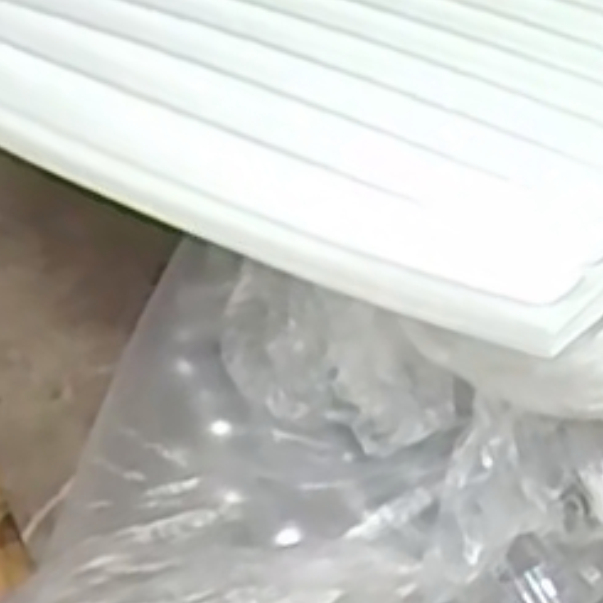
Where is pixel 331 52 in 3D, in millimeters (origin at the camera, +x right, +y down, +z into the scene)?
(13, -110, 617)

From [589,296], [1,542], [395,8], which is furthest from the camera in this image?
[395,8]

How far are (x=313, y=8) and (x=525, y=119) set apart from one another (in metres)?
0.133

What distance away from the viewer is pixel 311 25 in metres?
0.637

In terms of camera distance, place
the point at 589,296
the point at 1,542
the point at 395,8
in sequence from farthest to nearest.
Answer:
the point at 395,8
the point at 1,542
the point at 589,296

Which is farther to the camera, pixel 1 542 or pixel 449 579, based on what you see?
pixel 1 542

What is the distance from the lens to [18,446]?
61.0 cm

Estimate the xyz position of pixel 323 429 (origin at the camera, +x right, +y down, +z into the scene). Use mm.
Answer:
(9, 50, 556)

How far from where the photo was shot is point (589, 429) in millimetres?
527

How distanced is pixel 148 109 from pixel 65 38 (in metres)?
0.085

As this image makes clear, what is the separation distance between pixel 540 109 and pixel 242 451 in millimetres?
186

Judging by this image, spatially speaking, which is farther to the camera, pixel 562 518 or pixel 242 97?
pixel 242 97

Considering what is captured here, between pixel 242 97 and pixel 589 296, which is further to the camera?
pixel 242 97

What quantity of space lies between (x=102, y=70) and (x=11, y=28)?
64 millimetres

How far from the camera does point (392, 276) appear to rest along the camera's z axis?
486 millimetres

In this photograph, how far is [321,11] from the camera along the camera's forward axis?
647 millimetres

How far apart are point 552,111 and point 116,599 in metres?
0.262

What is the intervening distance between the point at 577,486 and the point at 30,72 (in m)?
0.302

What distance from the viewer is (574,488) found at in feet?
1.658

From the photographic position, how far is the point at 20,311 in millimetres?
669

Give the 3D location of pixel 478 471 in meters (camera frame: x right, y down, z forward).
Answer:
(0.064, 0.061, 0.508)

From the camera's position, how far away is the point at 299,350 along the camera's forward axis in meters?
0.553

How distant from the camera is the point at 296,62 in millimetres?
613
